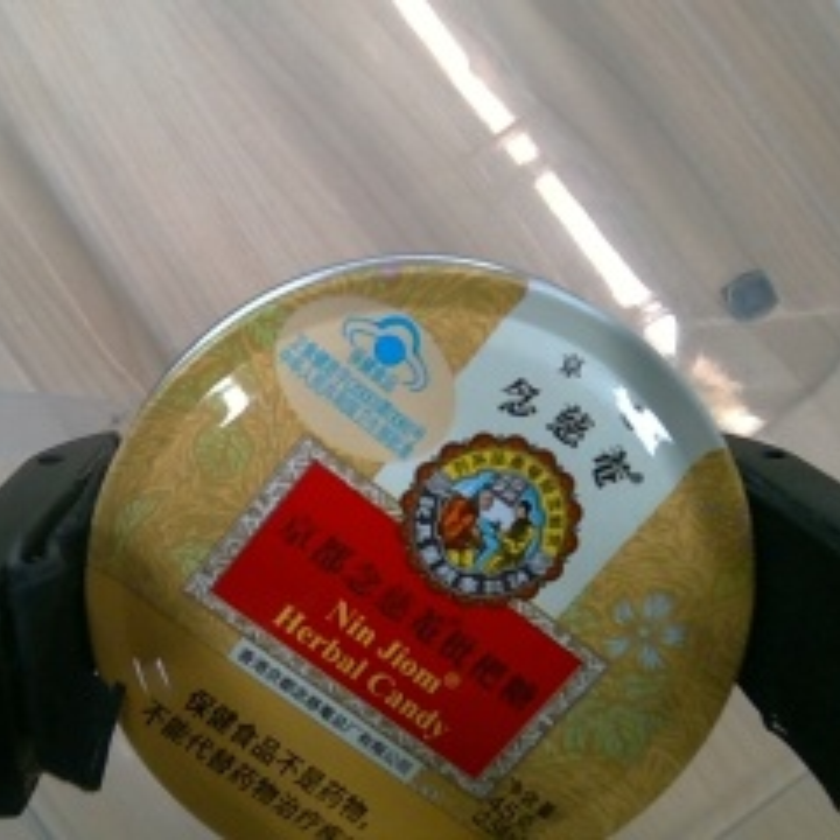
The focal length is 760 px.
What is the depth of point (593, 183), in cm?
17.8
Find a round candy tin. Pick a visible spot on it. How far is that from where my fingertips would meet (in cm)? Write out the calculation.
Where the fingertips would meet: at (394, 464), depth ≈ 11.2 cm
Round candy tin: at (421, 568), depth ≈ 7.2 cm
Ahead = object depth - fingertip depth = 7.2 - 11.2 = -4.0 cm
Right of the fingertips ≈ -0.1 cm
Down from the fingertips ≈ 0.8 cm
Straight-line distance = √(ahead² + right² + down²) = √((-4.0)² + (-0.1)² + 0.8²) = 4.1 cm
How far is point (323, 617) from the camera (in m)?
0.07
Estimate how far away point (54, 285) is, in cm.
17.7
